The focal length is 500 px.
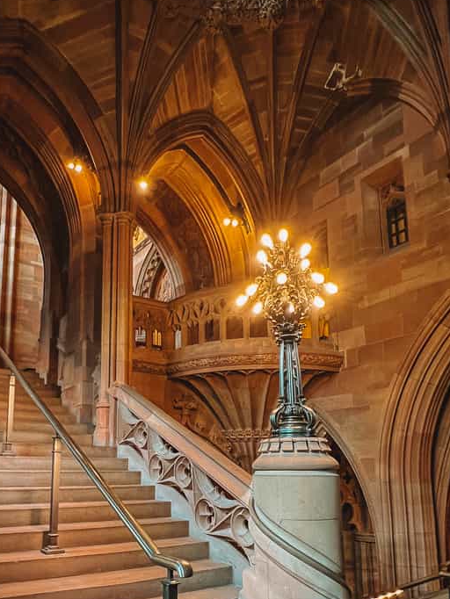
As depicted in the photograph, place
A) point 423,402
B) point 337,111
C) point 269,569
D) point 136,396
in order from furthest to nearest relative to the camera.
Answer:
point 337,111 > point 423,402 > point 136,396 > point 269,569

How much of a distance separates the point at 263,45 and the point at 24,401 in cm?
636

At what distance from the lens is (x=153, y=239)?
11.1 metres

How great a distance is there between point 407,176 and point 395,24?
198 centimetres

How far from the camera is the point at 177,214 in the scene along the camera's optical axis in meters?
10.8

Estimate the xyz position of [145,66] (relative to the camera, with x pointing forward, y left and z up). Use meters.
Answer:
(7.58, 1.20, 3.32)

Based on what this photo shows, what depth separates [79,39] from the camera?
717 centimetres

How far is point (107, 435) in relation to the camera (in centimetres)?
565

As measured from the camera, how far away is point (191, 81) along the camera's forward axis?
8.29m

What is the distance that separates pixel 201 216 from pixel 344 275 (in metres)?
3.36

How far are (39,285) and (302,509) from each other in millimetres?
9800

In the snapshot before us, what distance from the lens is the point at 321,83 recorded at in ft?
28.2

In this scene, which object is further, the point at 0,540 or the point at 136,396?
the point at 136,396

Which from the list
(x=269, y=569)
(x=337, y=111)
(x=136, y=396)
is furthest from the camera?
(x=337, y=111)

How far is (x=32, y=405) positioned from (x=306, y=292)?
11.9 ft

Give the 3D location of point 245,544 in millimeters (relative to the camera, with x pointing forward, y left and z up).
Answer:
(3321, -139, -1702)

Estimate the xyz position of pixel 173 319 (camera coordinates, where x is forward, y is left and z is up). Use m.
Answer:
(8.30, 0.89, -0.36)

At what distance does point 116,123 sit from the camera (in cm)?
746

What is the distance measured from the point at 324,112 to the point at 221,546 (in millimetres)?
7367

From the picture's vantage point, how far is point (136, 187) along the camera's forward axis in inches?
296

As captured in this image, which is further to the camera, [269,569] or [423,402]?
[423,402]

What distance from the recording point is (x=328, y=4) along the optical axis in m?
7.86

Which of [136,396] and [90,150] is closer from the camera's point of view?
[136,396]
